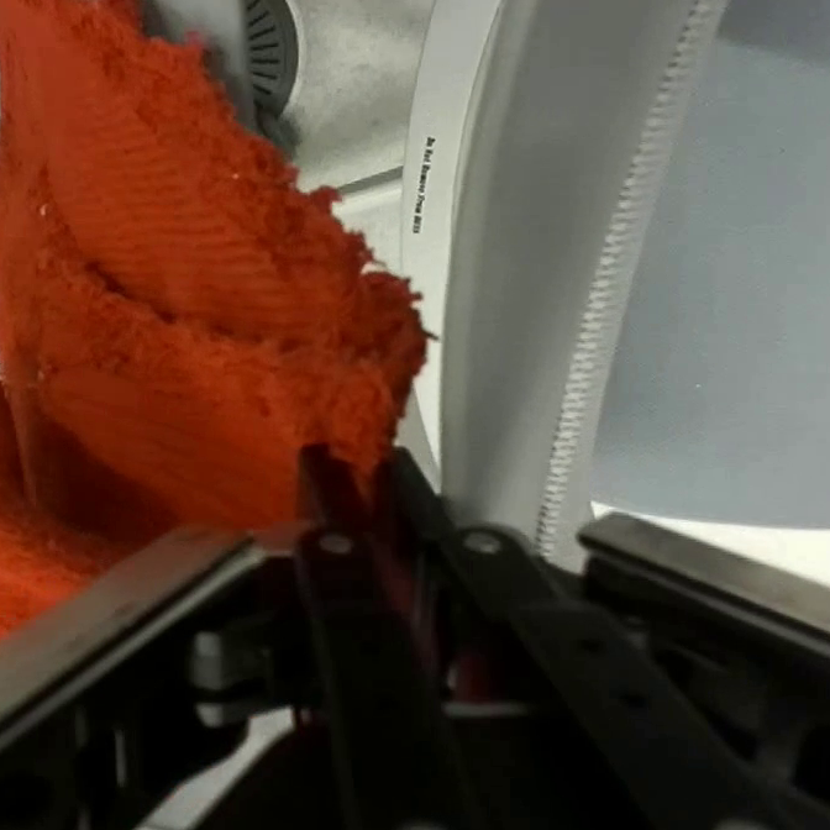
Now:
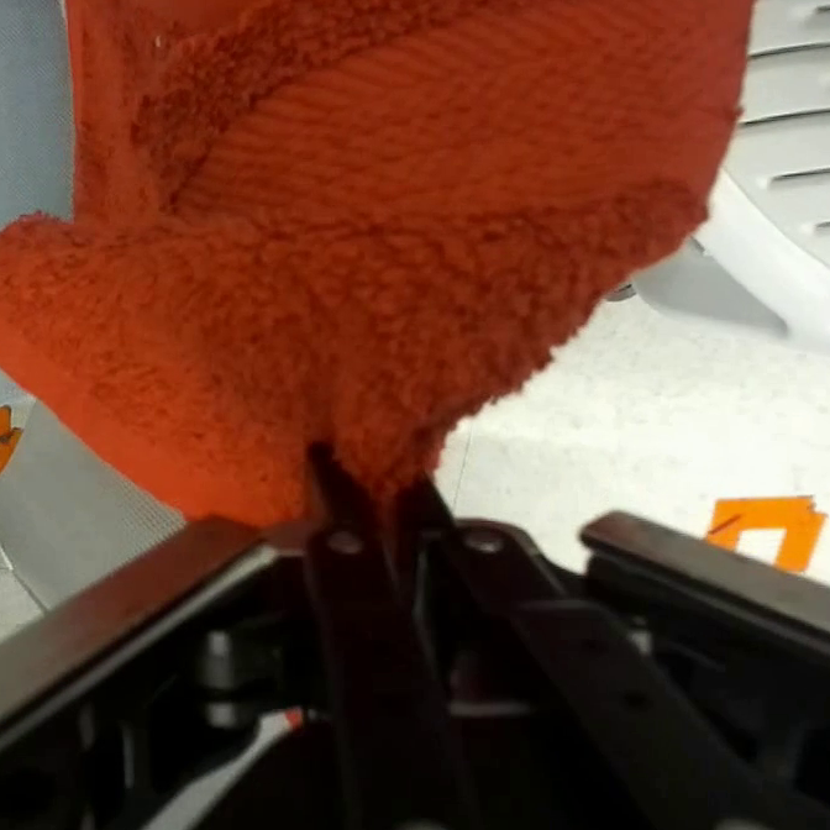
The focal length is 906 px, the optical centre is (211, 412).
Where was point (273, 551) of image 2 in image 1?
on the gripper
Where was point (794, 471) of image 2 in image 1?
hidden
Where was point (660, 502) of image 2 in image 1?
hidden
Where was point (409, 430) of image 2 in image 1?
moved
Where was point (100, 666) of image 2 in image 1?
on the gripper
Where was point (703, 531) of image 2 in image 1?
hidden
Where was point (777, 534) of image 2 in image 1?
hidden
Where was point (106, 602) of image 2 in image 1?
on the gripper
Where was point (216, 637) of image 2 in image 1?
on the gripper
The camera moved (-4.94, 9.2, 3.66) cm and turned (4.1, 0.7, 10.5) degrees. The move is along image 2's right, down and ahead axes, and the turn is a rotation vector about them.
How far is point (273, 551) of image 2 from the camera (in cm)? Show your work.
Same point in image 1: it moves with the camera, so can't triangulate
Estimated depth ≈ 12.3 cm
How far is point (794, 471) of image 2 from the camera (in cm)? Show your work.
Same point in image 1: hidden, so can't triangulate
Estimated depth ≈ 119.4 cm
